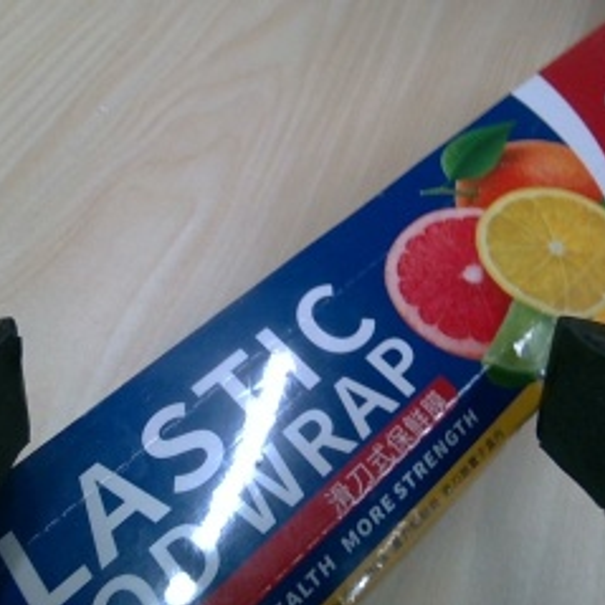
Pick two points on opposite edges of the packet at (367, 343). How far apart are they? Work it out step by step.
Real size ~ 4.5 cm
Opposite edges: (300, 254), (469, 479)
Size in the image = sqrt((469 - 300)**2 + (479 - 254)**2) = 281 px
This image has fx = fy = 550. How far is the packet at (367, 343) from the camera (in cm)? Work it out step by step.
Distance = focal length * real size / size in the image = 550 * 4.5 / 281 = 8.8 cm
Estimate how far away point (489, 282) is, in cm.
9.5
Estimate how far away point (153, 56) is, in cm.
20.0
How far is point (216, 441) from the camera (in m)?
0.08
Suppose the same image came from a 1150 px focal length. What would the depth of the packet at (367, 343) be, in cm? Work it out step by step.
Distance = focal length * real size / size in the image = 1150 * 4.5 / 281 = 18.4 cm
